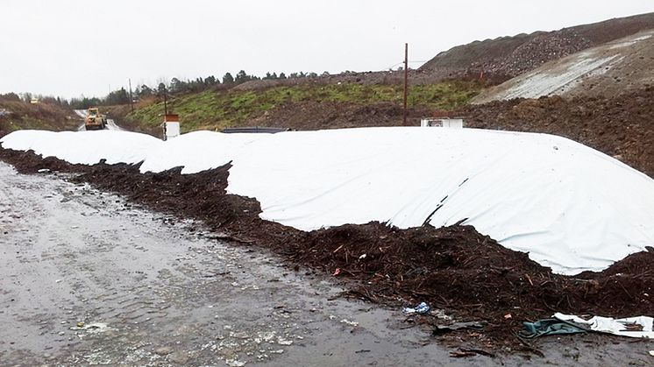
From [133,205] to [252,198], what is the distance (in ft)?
12.1

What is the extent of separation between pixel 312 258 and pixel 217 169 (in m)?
6.54

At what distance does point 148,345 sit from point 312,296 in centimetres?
199

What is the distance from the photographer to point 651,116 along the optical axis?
1555cm

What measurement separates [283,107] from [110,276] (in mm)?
30211

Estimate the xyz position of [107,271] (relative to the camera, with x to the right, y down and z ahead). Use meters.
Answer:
(-3.10, 1.25, 6.80)

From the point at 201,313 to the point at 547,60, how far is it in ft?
130

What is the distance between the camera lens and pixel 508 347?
14.5ft

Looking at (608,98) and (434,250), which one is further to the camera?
(608,98)

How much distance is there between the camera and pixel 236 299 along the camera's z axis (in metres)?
5.74

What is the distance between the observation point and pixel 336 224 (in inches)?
319

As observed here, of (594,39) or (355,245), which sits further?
(594,39)

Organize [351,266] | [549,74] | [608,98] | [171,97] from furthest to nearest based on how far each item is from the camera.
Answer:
1. [171,97]
2. [549,74]
3. [608,98]
4. [351,266]

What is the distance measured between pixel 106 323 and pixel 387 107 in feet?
79.2

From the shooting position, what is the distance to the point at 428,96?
32.7m

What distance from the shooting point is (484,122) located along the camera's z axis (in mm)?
21719

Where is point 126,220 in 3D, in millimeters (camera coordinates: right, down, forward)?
(-4307, 792, 10359)

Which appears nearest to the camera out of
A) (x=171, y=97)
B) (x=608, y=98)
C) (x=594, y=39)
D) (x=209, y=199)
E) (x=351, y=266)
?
(x=351, y=266)

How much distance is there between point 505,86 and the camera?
97.4ft

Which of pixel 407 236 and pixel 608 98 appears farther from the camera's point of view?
pixel 608 98

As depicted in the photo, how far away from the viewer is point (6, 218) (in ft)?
34.9

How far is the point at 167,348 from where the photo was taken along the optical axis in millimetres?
4488

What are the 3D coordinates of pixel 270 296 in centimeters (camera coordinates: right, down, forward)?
(-69, 138, 586)
